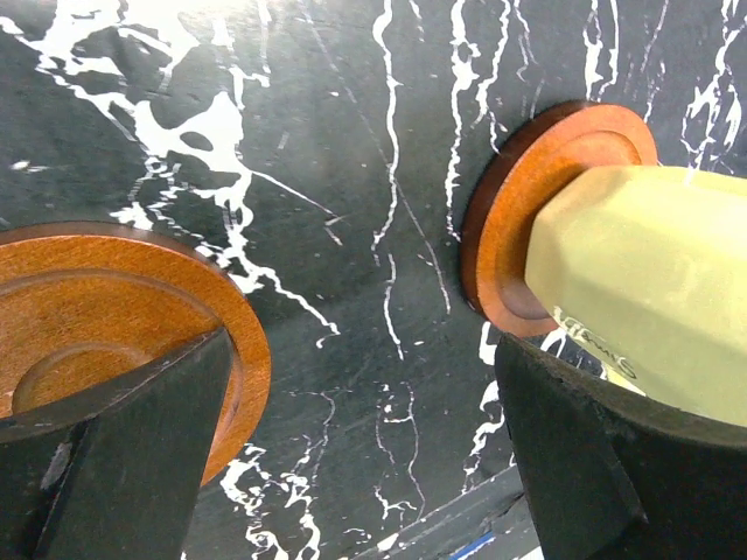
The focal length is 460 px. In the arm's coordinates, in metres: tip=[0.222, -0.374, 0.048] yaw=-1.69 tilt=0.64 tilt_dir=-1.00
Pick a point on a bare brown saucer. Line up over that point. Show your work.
Bare brown saucer: at (99, 298)
Spot straight below the gripper: (321, 301)
Offset right in the image ≈ -0.070 m
Offset up in the image ≈ 0.027 m
Image right, in the arm's axes = (cos(yaw), sin(yaw)) = (cos(-1.69), sin(-1.69)) = (-0.119, -0.993)
Image up, in the arm's axes = (-sin(yaw), cos(yaw)) = (0.993, -0.119)
Move = offset right · image right + offset up · image up = -0.070 · (-0.119, -0.993) + 0.027 · (0.993, -0.119) = (0.035, 0.066) m
New position = tip + move = (0.222, -0.374) + (0.035, 0.066) = (0.257, -0.308) m
Length of the move = √(0.035² + 0.066²) = 0.075 m
Lined up before the move (within 0.02 m)? 0.075 ≥ 0.02, so no
